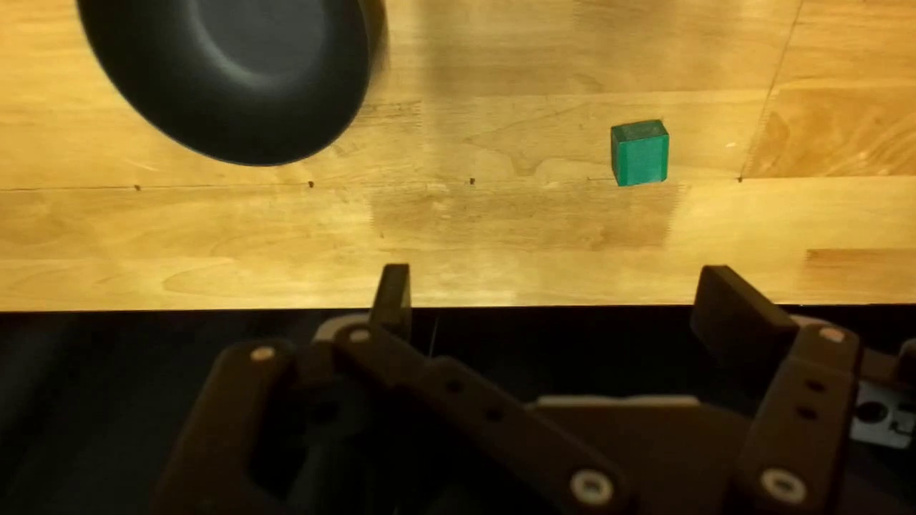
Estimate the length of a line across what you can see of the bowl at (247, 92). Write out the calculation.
True size ≈ 17.7 cm
Edge pixels: (111, 82), (369, 82)
Size in pixels = 369 - 111 = 258 px
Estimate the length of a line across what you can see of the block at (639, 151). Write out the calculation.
True size ≈ 4.8 cm
Edge pixels: (636, 121), (644, 184)
Size in pixels = sqrt((644 - 636)^2 + (184 - 121)^2) = 64 px
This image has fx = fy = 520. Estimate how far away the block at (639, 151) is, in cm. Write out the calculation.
Depth = focal length * true size / size in pixels = 520 * 4.8 / 64 = 39.0 cm
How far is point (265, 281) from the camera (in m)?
0.521
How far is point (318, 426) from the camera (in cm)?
11.4
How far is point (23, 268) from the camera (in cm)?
53.0
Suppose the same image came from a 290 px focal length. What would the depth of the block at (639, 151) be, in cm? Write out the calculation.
Depth = focal length * true size / size in pixels = 290 * 4.8 / 64 = 21.8 cm
